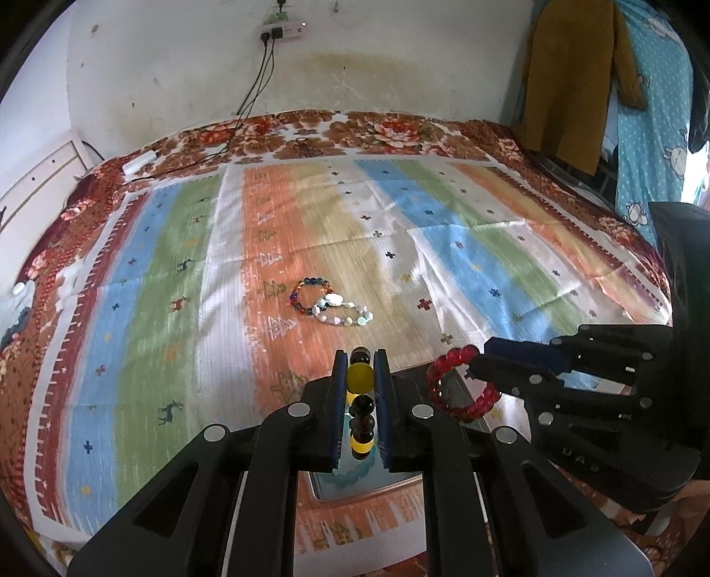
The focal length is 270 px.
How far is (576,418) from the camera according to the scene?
78 millimetres

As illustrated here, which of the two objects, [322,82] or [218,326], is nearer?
[218,326]

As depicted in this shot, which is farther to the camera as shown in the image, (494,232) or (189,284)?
(494,232)

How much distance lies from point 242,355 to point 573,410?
12.05 inches

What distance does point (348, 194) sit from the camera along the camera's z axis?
1.885 feet

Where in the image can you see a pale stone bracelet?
(346,315)

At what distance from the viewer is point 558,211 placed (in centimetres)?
69.8

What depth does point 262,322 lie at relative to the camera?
32.5 centimetres

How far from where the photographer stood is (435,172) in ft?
2.468

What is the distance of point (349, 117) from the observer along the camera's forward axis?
89.9cm

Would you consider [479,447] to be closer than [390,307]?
Yes

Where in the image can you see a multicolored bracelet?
[306, 292]

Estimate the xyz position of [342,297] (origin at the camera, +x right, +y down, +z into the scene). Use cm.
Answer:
(-2.3, 0.6, 36.9)

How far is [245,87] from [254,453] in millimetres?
1147

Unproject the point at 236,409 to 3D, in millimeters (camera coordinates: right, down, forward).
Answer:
(-125, 119, 240)

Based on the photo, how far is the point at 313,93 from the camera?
0.853 m

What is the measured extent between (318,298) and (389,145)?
0.765m

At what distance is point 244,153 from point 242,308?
0.649m

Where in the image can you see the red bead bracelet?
(461, 386)

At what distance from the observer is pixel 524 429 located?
0.229m
